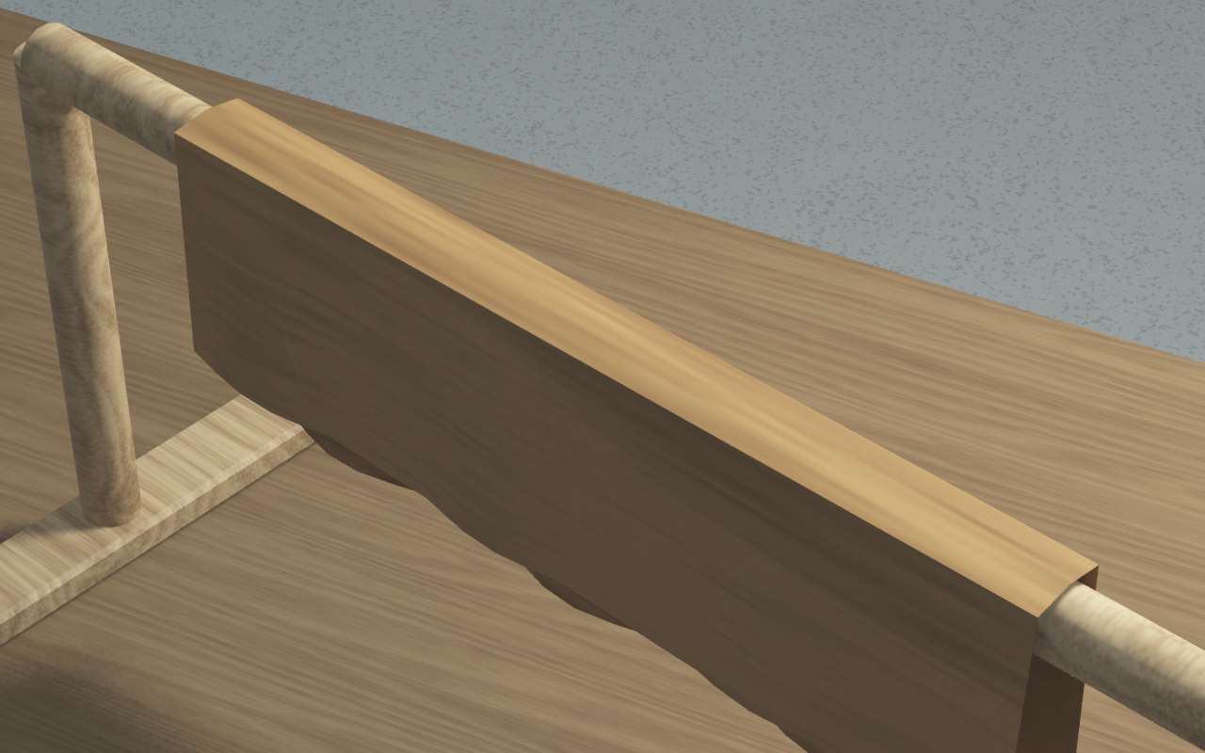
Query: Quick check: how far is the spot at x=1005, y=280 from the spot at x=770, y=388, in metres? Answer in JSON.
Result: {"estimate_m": 1.73}
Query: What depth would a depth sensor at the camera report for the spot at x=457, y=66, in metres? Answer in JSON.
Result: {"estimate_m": 2.67}
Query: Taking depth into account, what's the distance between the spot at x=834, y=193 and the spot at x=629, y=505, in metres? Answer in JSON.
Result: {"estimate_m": 1.80}
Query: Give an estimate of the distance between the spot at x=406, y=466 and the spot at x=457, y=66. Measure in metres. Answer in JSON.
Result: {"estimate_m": 1.91}
